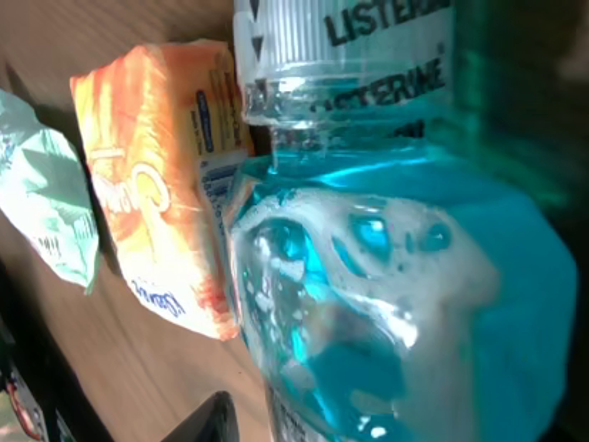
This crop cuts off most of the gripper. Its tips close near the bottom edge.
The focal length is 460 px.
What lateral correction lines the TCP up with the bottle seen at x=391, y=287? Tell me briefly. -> Roughly 0.6 centimeters to the right.
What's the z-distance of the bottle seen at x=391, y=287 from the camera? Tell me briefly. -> 5.8 centimeters.
